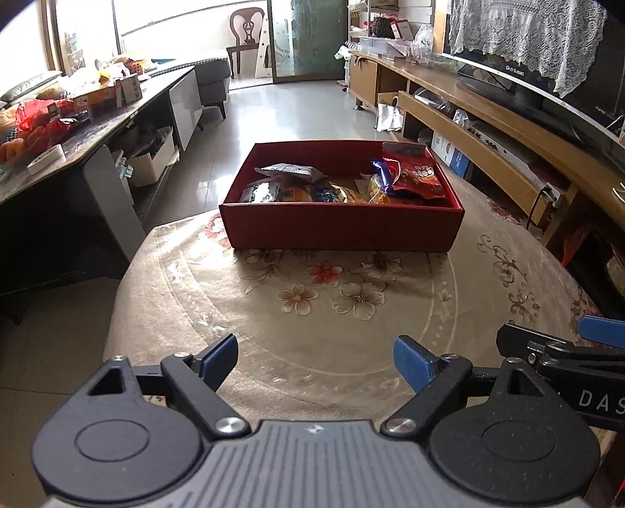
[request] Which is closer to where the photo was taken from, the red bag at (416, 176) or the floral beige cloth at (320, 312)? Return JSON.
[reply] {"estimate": "floral beige cloth"}
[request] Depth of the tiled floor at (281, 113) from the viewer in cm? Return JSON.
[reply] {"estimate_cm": 150.5}
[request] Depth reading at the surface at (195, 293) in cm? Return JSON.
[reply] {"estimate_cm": 30.8}
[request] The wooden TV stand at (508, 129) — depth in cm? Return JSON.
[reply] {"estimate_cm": 40.8}
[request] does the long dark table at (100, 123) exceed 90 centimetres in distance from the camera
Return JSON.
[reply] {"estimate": false}
